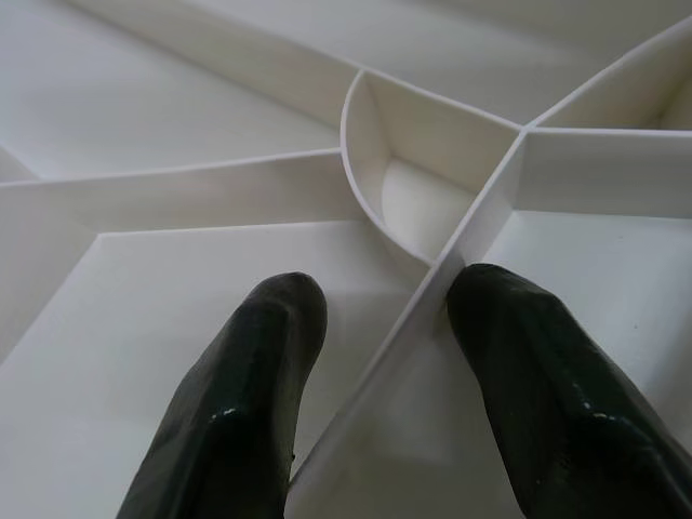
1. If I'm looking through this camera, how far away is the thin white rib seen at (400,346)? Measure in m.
0.092
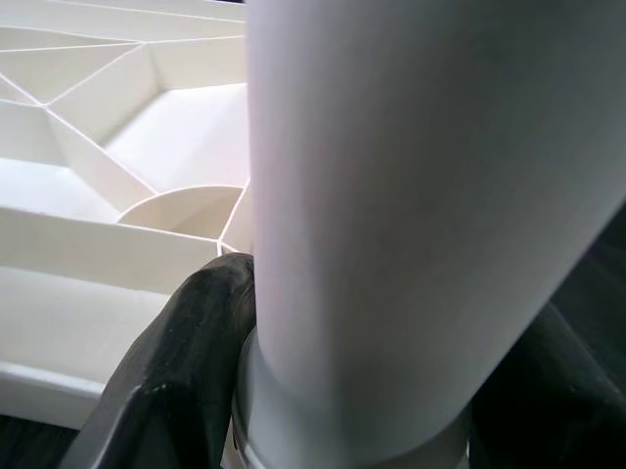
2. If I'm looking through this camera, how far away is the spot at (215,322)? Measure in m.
0.064
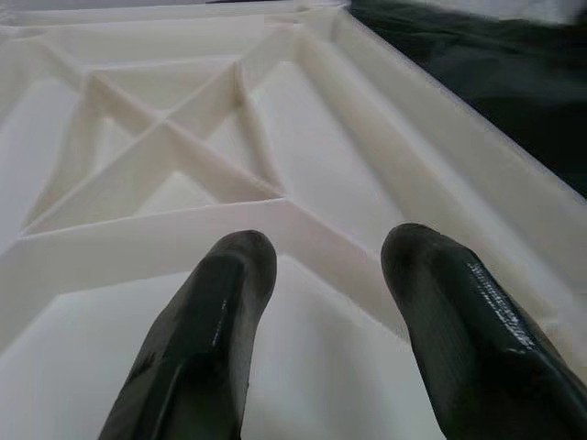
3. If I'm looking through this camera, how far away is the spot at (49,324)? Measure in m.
0.113
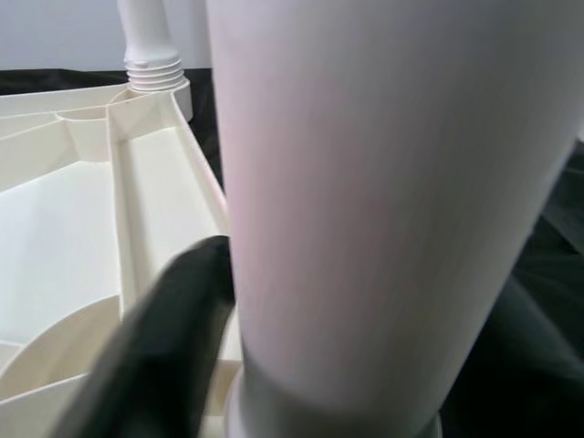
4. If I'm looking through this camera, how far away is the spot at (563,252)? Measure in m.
0.218
